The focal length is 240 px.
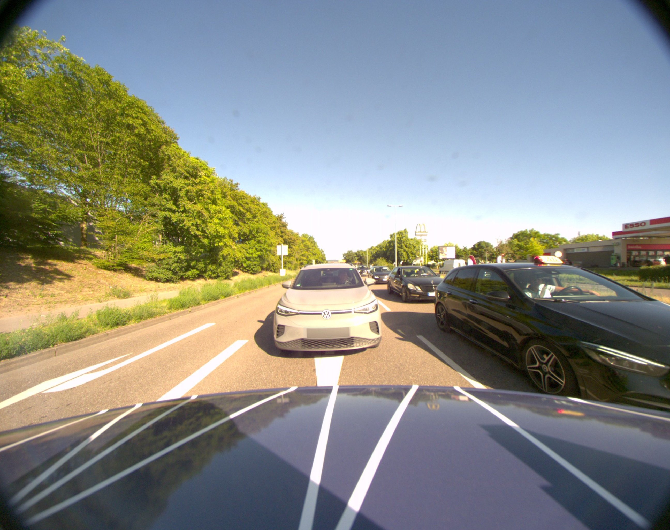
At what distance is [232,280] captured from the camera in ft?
73.0

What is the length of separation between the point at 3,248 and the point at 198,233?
785cm

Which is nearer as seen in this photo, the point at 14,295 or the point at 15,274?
the point at 14,295

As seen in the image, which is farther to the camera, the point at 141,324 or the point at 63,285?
the point at 63,285

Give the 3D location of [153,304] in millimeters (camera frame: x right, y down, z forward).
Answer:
(-7229, 1467, 9327)

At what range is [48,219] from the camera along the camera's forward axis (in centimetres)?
1034

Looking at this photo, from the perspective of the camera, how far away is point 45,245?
11.1 m

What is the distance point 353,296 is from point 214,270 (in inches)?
713

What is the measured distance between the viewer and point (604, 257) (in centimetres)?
3686

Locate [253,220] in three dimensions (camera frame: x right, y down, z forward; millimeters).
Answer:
(-10720, -6099, 30448)

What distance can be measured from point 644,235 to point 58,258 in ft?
207

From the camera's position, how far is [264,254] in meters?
29.3

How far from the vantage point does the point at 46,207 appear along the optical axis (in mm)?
10856

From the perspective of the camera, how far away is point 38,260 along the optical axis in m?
11.0

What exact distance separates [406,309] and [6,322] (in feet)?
40.6

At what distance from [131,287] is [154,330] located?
7679mm

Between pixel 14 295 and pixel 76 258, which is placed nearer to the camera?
pixel 14 295

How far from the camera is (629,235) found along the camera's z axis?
33247 millimetres

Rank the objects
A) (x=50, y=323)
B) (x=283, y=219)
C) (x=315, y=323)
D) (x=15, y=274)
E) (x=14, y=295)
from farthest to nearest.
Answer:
(x=283, y=219)
(x=15, y=274)
(x=14, y=295)
(x=50, y=323)
(x=315, y=323)

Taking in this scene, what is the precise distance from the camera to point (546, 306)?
4.04 m

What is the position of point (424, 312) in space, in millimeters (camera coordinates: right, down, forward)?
(3041, 1544, 8103)

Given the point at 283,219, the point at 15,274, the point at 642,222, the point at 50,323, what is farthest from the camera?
the point at 283,219

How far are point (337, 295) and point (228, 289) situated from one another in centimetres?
910
